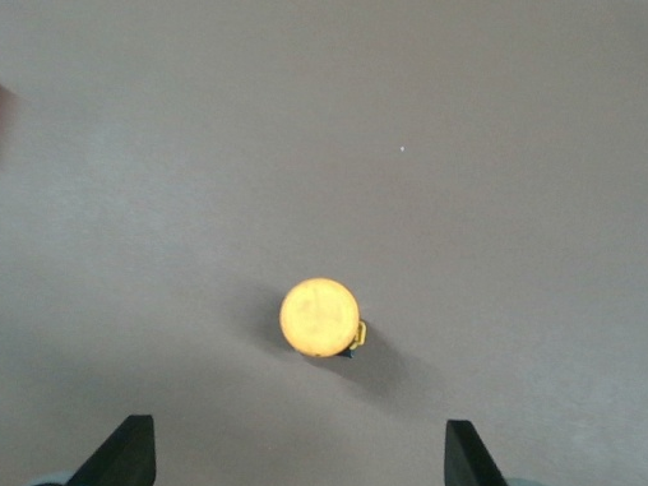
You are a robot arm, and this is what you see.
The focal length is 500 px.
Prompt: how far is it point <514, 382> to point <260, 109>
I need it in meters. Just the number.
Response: 0.245

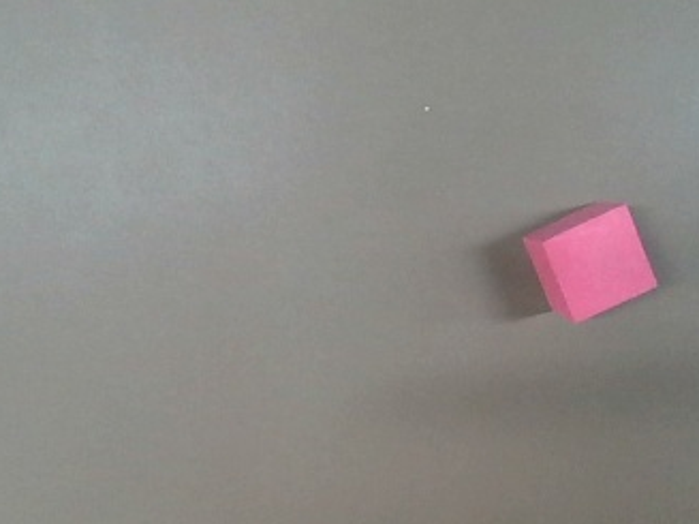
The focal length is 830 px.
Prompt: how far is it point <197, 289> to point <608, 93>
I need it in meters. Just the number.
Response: 0.322

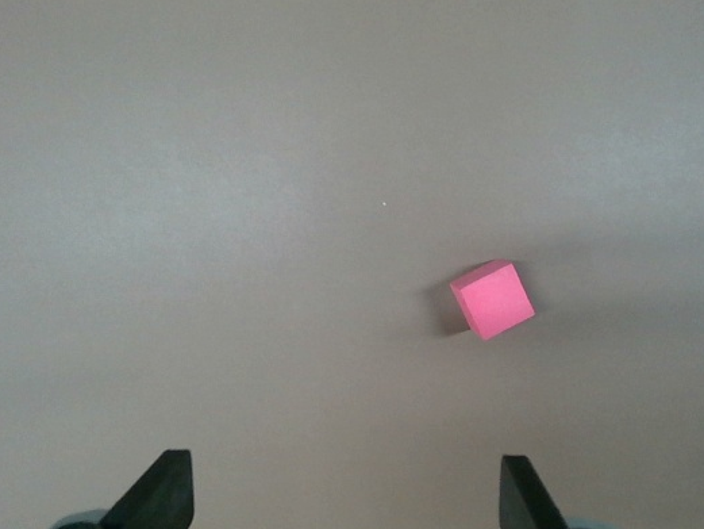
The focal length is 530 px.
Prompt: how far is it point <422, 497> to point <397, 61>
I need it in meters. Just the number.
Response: 0.491

